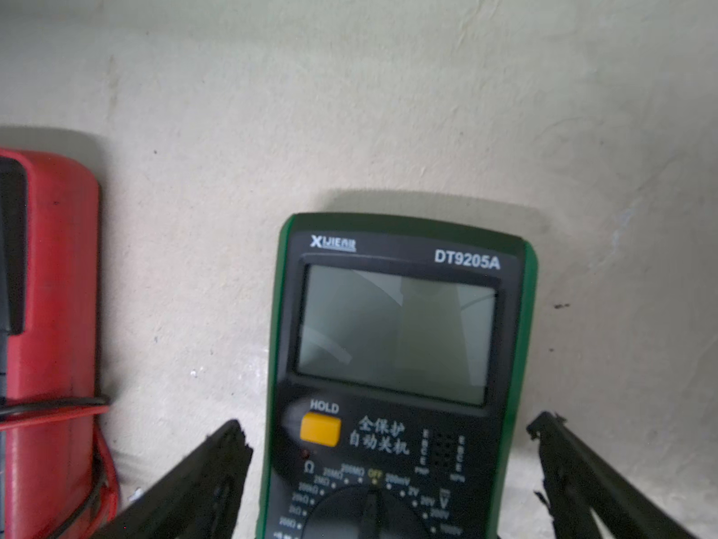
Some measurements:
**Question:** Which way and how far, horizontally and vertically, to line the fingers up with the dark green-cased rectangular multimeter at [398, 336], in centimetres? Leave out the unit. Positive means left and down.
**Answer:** (-0.2, -2.5)

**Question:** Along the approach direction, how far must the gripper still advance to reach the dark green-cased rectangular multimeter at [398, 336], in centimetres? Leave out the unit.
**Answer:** 1.6

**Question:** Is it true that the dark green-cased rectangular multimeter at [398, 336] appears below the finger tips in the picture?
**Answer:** no

